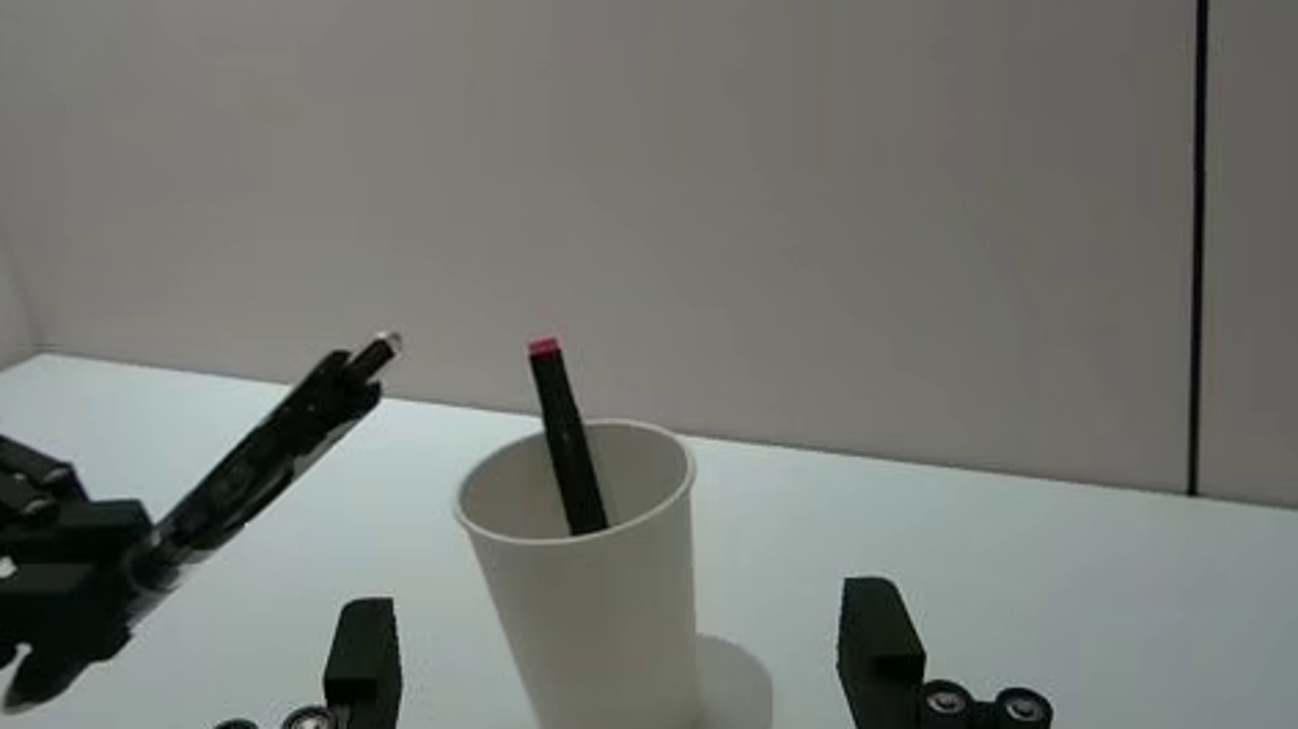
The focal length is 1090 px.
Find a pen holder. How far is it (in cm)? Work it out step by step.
Position in the image: (592, 606)
Edges: (494, 601), (695, 598)
Apparent size = √((695 - 494)² + (601 - 598)²) = 201 px
Real size ≈ 7.2 cm
Distance from the camera = focal length × real size / apparent size = 1090 × 7.2 / 201 = 39.0 cm
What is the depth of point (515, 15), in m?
0.596
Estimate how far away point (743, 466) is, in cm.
60.5
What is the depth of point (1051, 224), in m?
0.491
